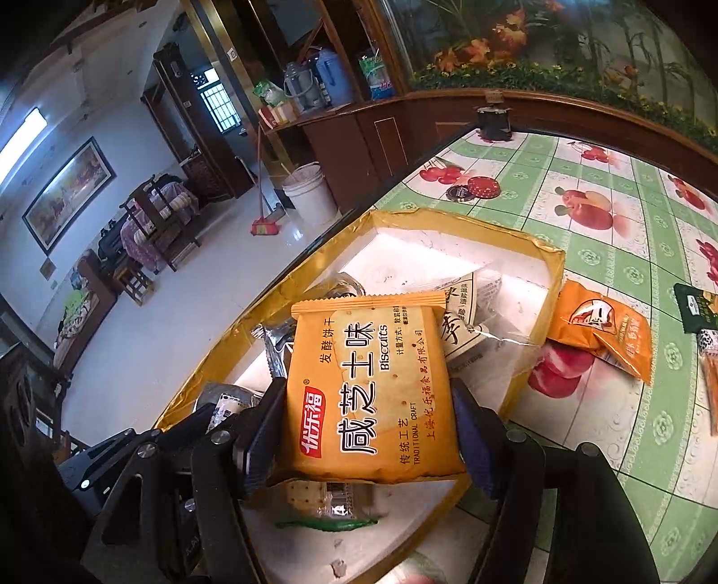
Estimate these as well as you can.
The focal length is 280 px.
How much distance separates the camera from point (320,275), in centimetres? 24.5cm.
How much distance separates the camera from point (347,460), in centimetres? 8.6cm.
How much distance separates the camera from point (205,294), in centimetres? 185.2cm.
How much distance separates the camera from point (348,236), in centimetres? 25.3cm.
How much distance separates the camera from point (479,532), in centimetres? 10.2cm.
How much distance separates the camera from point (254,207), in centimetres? 261.9cm.
